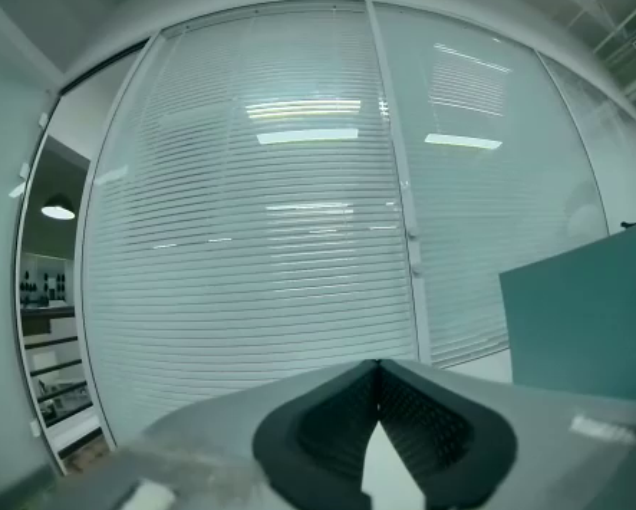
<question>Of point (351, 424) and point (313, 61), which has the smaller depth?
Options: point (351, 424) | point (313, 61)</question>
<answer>point (351, 424)</answer>
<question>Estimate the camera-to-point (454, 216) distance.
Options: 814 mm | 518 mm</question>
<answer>518 mm</answer>
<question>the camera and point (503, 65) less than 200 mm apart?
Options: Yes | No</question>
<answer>No</answer>
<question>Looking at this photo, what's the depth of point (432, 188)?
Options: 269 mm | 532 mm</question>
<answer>532 mm</answer>
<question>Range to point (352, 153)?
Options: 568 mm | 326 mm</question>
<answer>568 mm</answer>
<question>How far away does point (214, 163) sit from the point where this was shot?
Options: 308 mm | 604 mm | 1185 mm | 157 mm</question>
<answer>604 mm</answer>
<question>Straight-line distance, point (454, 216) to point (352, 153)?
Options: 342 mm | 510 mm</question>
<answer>342 mm</answer>
